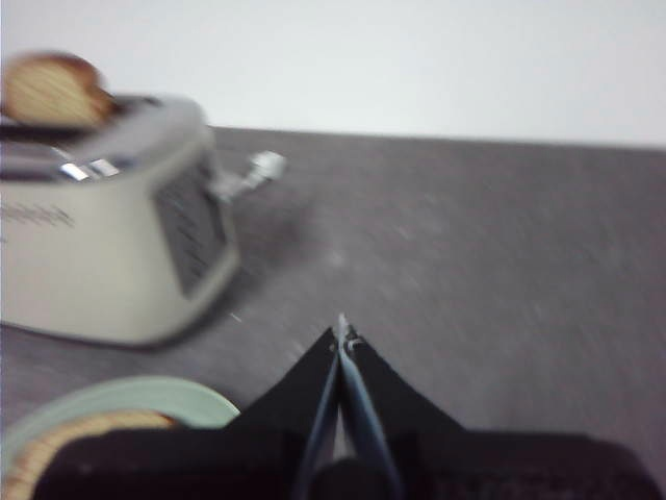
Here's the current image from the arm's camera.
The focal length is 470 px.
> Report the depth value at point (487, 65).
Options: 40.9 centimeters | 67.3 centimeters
67.3 centimeters
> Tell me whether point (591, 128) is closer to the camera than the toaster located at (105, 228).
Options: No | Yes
No
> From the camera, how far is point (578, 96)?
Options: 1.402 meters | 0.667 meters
0.667 meters
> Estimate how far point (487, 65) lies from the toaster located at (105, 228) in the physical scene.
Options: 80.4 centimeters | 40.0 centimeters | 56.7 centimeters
56.7 centimeters
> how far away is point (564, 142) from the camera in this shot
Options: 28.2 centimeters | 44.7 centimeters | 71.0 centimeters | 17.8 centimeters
71.0 centimeters
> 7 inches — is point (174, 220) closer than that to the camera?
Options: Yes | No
No
